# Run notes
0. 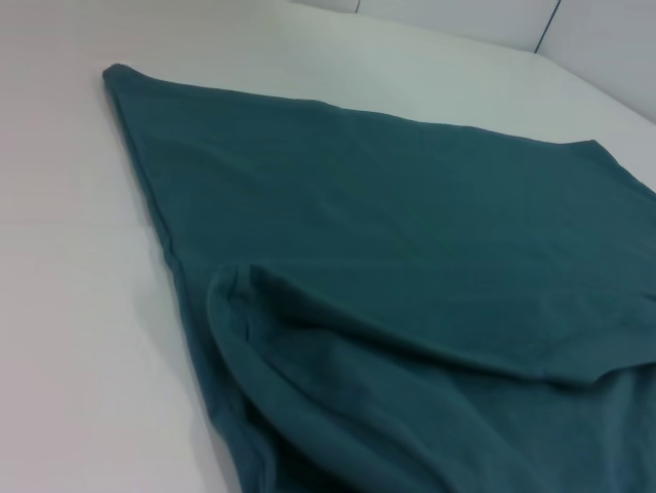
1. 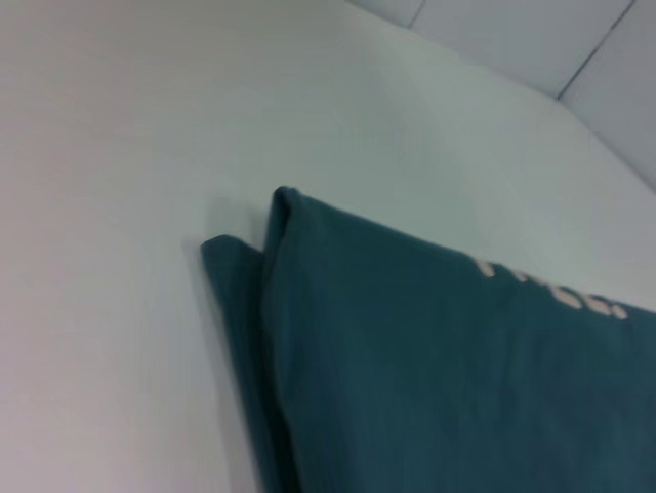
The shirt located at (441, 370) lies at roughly 35.1 cm from the camera.
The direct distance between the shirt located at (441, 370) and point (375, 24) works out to 71.0 cm.
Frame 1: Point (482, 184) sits 63.1 cm from the camera.
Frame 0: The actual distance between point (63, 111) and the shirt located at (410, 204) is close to 24.6 cm.
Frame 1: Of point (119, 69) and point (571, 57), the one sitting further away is point (571, 57).
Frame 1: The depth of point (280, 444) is 25.5 cm.
